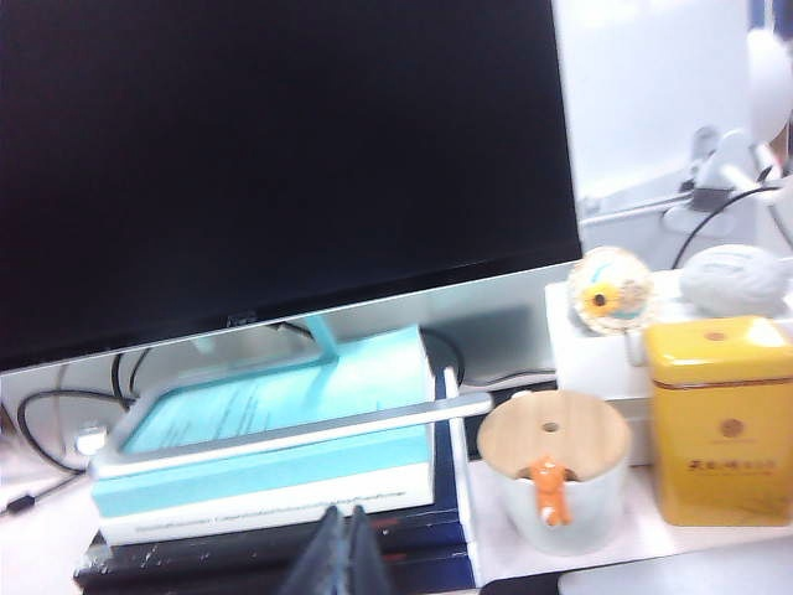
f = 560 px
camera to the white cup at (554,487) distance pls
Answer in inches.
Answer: 13.5 inches from the camera.
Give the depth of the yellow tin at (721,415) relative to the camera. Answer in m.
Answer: Estimated at 0.360 metres.
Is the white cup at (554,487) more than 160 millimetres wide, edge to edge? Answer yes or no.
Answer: no
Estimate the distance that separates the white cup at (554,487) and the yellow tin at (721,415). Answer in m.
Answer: Estimated: 0.119 metres.
